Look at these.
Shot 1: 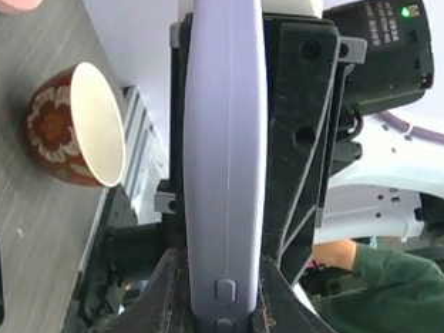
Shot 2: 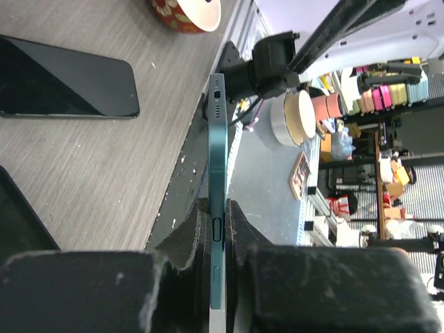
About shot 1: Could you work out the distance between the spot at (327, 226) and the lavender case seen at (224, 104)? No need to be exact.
49 cm

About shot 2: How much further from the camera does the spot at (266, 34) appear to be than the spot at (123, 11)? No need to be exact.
37 cm

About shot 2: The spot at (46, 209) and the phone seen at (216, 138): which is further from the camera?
the spot at (46, 209)

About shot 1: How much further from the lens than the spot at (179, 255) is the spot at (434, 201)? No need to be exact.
38 cm

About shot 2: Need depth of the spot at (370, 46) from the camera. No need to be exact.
37 cm

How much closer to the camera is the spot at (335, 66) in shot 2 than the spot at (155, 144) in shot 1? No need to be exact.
51 cm

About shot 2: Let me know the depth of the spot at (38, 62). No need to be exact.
25 cm

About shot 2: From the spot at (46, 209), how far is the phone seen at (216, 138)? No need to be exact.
22 cm

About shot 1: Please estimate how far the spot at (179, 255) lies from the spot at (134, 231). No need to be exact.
49 cm

